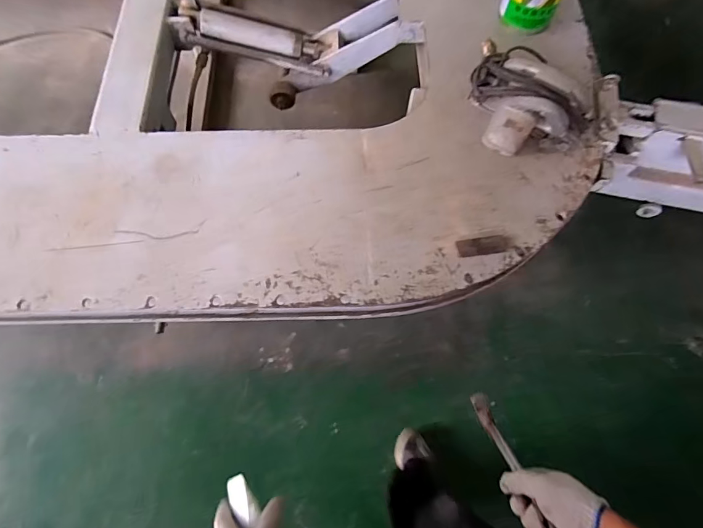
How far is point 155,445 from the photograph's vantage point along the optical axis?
1363mm

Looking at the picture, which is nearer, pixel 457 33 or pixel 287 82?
pixel 457 33

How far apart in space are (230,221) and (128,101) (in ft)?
1.68

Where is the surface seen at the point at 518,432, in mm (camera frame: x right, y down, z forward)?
(531, 538, 1321)

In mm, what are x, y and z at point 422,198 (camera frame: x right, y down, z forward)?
(179, -166, 1051)

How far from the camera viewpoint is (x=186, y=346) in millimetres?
1428

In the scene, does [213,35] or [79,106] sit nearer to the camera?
[213,35]

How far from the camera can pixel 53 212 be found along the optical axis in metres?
1.05

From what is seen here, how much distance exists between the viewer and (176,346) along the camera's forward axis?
1428mm

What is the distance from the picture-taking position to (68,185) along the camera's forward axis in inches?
42.25

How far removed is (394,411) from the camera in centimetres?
136.0

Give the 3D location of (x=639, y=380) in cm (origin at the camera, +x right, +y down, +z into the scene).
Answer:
(87.7, 35.5, 127.2)

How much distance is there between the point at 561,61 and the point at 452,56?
347 mm

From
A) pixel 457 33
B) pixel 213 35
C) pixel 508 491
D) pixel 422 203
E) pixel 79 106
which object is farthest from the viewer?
pixel 79 106

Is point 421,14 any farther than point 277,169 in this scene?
Yes

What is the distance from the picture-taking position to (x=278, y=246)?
998 millimetres

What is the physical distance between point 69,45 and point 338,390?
2036 mm

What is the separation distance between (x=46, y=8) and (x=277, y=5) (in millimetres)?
1141

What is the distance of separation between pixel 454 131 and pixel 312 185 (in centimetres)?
40.9

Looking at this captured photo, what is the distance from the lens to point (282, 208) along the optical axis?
3.383ft

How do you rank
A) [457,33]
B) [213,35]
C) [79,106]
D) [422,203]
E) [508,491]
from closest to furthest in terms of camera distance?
[508,491] → [422,203] → [457,33] → [213,35] → [79,106]

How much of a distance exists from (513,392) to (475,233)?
0.64 m

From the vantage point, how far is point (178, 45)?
1.35 meters
